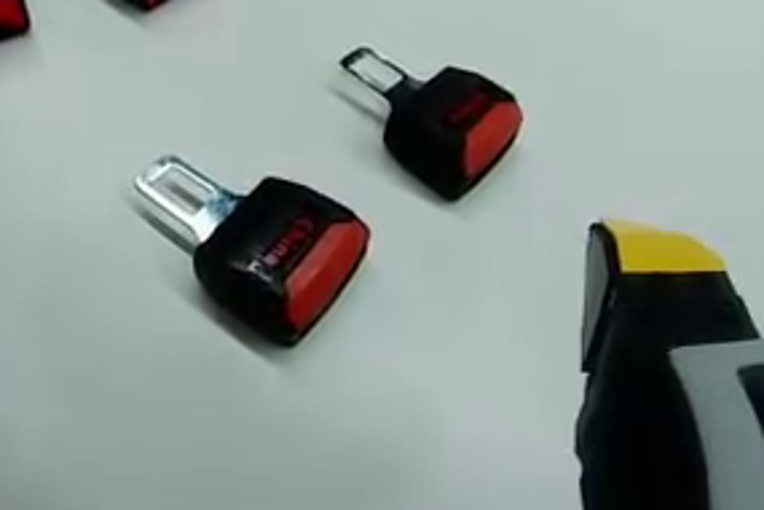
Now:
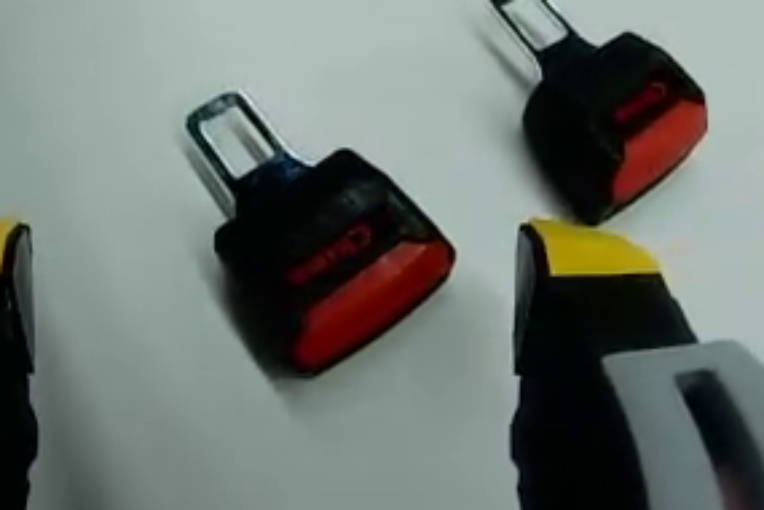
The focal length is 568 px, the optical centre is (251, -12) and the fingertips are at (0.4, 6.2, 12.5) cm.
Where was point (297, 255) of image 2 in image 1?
[262, 249]
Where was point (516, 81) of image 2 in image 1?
[371, 118]
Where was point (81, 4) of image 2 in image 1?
[2, 106]
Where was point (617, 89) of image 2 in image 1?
[449, 103]
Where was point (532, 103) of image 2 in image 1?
[387, 129]
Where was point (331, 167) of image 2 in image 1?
[261, 192]
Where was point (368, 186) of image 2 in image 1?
[295, 196]
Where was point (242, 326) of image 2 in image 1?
[225, 320]
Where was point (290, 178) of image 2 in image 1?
[232, 207]
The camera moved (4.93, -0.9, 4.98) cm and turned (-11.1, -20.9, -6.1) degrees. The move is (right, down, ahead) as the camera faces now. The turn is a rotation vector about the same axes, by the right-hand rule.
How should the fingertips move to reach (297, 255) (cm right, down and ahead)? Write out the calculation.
In image 1: (262, 249)
Lens distortion: large, but it has little effect on this depth
With the camera's turn undone = (262, 249) rotated by (11.1, 20.9, 6.1) degrees = (449, 148)
Shift in x = 449 - 297 = 152 px
Pixels from centre = 449 - 251 = 198 px
Depth = (focal length * move right - pixels from centre * move ahead) / shift = (568 * 4.93 - 198 * 4.98) / 152 = (2800.24 - 986.04) / 152 = 1814.2 / 152 = 11.9 cm
Right of the camera: about 1.1 cm
Down from the camera: about 6.1 cm
Offset = (right, down, depth) - fingertips = (1.1, 6.1, 11.9) - (0.4, 6.2, 12.5) = (0.7, -0.1, -0.6) cm
Is that point where the fingertips would close? yes
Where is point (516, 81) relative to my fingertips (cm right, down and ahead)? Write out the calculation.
In image 1: (371, 118)
Lens distortion: too large to triangulate
Depth by eye: about 17.6 cm
Right of the camera: about 9.0 cm
Down from the camera: about 3.2 cm
Offset = (right, down, depth) - fingertips = (9.0, 3.2, 17.6) - (0.4, 6.2, 12.5) = (8.6, -3.0, 5.1) cm
Is that point where the fingertips would close? no
